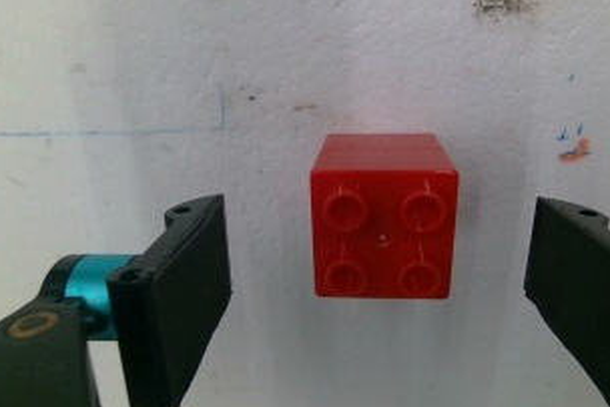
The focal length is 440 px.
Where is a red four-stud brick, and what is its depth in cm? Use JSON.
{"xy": [384, 215], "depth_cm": 9.2}
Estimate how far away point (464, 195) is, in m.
0.13
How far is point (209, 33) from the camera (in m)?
0.12
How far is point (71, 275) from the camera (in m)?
0.08
